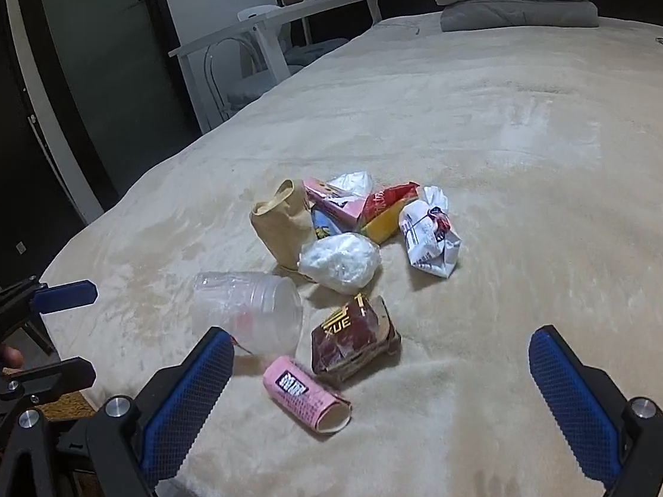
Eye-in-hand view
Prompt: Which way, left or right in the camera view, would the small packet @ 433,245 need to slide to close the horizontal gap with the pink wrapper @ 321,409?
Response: left

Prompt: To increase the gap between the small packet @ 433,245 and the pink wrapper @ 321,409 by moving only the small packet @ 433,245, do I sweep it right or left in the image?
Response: right

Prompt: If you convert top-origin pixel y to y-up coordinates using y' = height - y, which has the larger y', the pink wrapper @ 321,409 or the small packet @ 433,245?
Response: the small packet

